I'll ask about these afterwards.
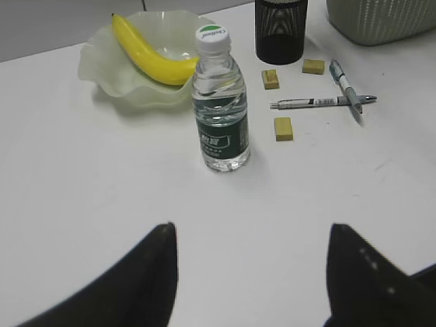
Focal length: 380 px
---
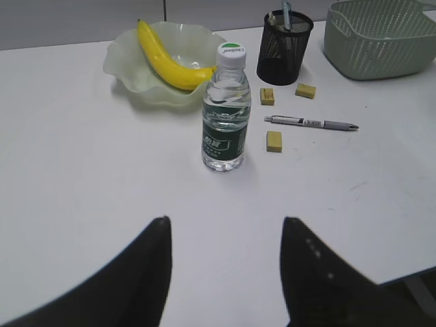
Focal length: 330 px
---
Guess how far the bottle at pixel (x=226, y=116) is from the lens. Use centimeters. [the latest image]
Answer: 38.5
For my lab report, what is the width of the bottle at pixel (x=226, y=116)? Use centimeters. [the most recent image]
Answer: 5.6
